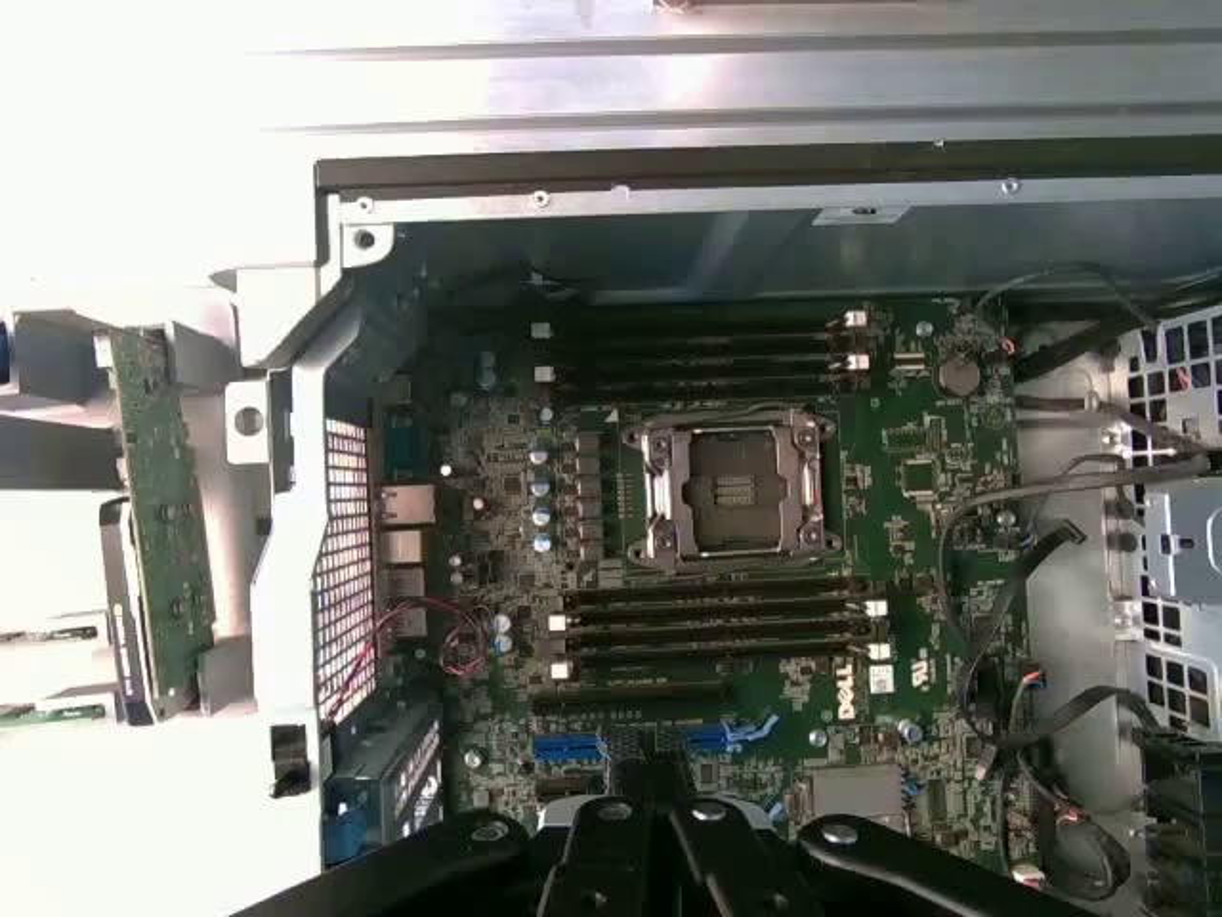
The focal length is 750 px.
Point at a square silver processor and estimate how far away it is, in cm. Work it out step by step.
Pixel: (732, 478)
Opposite edges: (648, 494), (819, 483)
Size in the image = √((819 - 648)² + (494 - 483)²) = 171 px
Physical size ≈ 8.2 cm
Depth = focal length · physical size / size in the image = 750 · 8.2 / 171 = 36.0 cm
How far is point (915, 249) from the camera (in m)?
0.297
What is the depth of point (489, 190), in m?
0.215
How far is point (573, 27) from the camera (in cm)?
38.8
